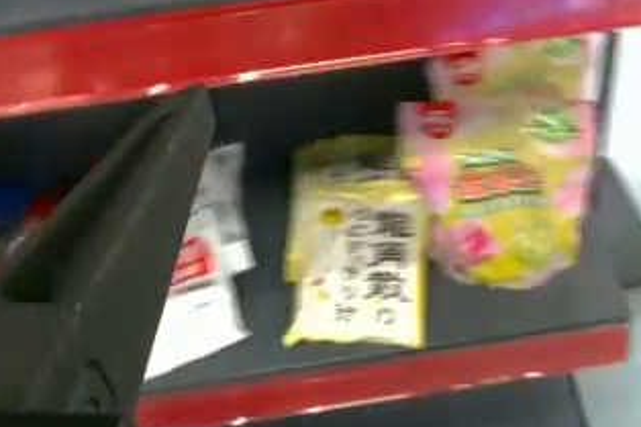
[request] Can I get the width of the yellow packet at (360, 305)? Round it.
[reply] 12 cm
